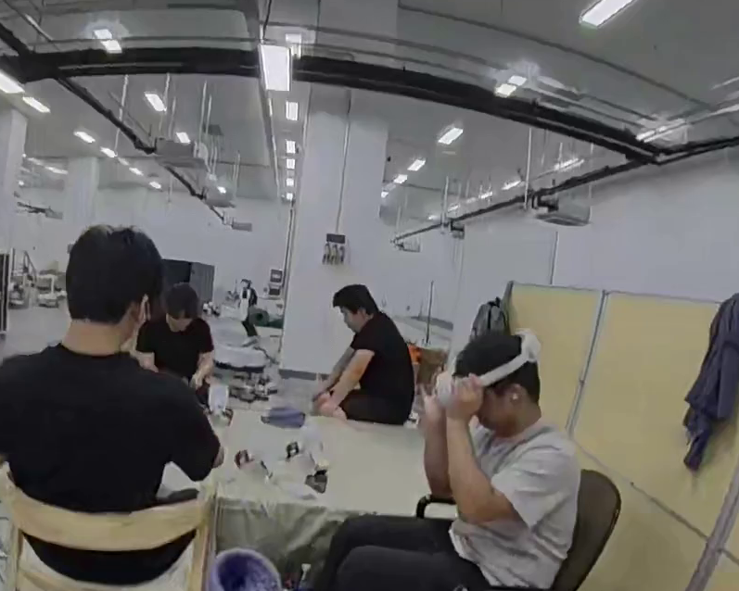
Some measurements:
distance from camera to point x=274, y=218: 8.19 meters
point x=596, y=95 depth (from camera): 7.24 meters
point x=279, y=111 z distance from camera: 7.41 meters
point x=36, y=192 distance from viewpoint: 7.47 meters
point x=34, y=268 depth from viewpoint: 7.51 meters
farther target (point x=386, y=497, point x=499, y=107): point x=499, y=107
